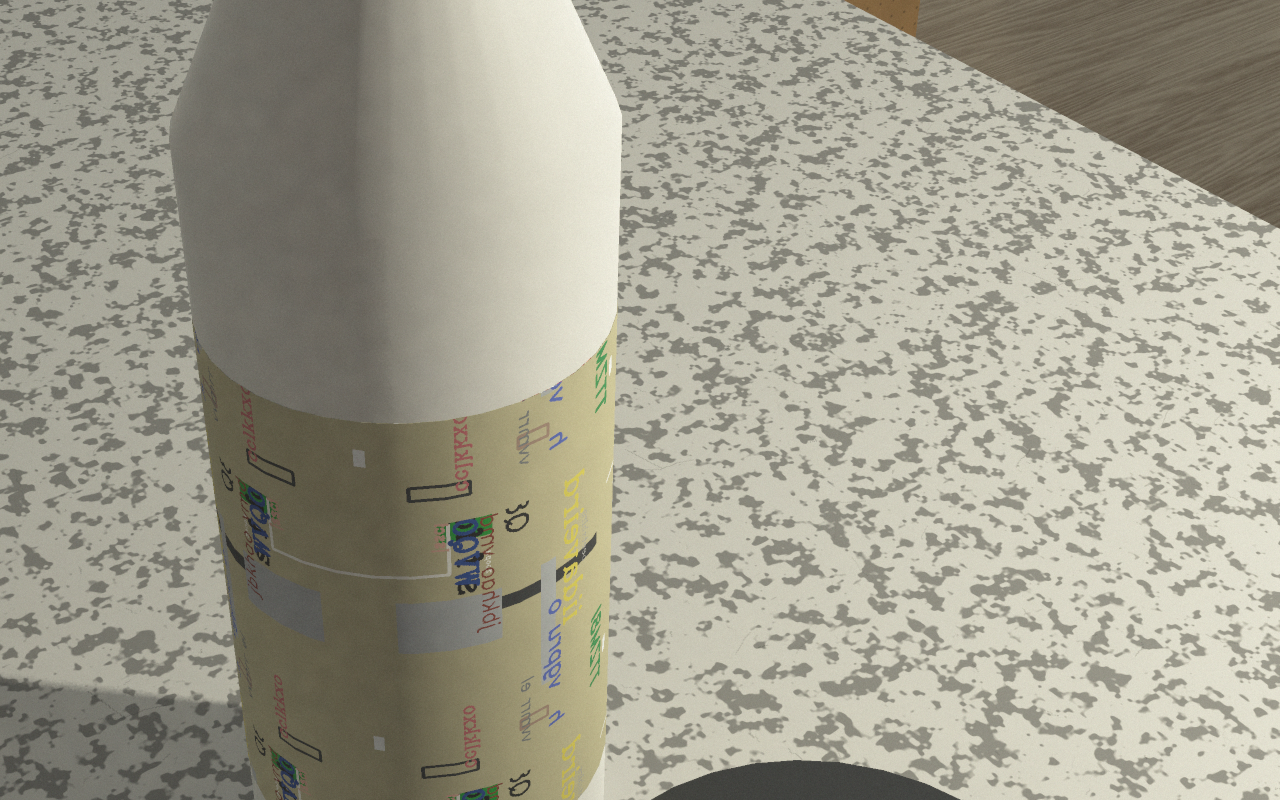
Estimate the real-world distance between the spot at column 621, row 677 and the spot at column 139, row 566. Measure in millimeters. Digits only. 133
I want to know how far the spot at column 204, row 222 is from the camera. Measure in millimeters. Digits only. 312
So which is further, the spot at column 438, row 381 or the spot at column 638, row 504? spot at column 638, row 504
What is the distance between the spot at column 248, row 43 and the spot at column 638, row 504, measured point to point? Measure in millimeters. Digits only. 262
